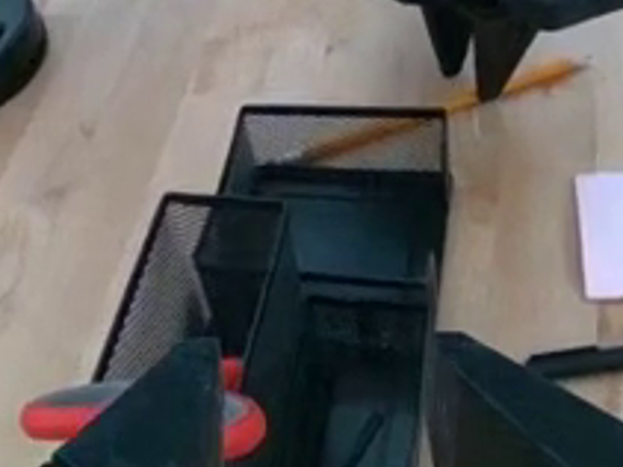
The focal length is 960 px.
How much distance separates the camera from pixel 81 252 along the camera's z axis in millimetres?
500

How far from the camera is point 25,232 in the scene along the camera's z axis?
1.690 feet

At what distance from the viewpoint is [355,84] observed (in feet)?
1.825

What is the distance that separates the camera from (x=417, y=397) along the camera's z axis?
0.419 meters

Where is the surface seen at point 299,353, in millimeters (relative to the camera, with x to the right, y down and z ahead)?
(-6, 51, 411)

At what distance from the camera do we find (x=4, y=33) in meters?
0.591

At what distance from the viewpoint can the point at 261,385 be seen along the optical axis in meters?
0.367

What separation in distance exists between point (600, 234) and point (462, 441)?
386 millimetres

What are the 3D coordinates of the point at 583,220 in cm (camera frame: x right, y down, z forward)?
(12.7, -0.7, 46.7)

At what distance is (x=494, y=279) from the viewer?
456 millimetres

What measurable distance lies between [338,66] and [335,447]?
0.247m

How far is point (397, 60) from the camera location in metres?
0.565

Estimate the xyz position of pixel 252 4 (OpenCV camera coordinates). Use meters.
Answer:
(-0.040, -0.149, 0.619)

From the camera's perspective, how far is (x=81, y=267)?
0.494m
